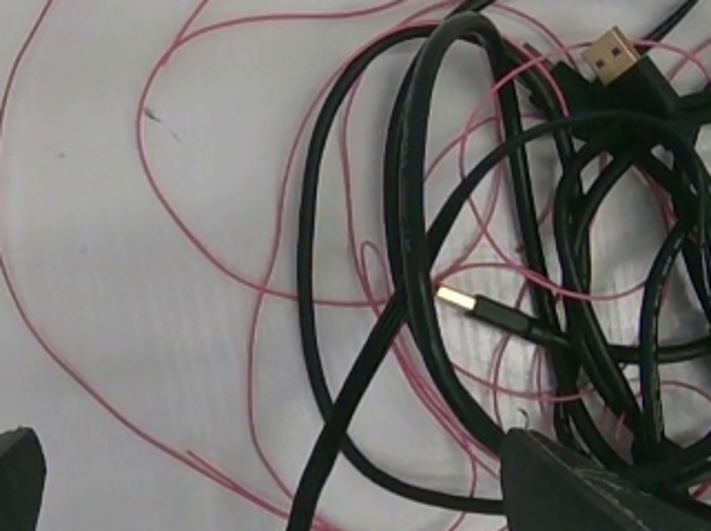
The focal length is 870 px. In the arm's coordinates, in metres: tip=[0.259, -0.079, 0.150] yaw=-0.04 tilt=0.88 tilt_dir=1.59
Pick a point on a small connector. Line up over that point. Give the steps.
Small connector: at (610, 58)
Going straight down, the gripper lands at: (304, 399)
Error right in the picture ≈ 0.090 m
Error up in the picture ≈ 0.102 m
Picture right, in the arm's axes = (cos(yaw), sin(yaw)) = (cos(-0.04), sin(-0.04)) = (0.999, -0.040)
Picture up, in the arm's axes = (-sin(yaw), cos(yaw)) = (0.040, 0.999)
Move = error right × picture right + error up × picture up = 0.090 × (0.999, -0.040) + 0.102 × (0.040, 0.999) = (0.094, 0.098) m
Target = tip + move = (0.259, -0.079) + (0.094, 0.098) = (0.353, 0.019) m
Distance to move = √(0.094² + 0.098²) = 0.136 m
Lined up to begin with (within 0.02 m)? 0.136 ≥ 0.02, so no
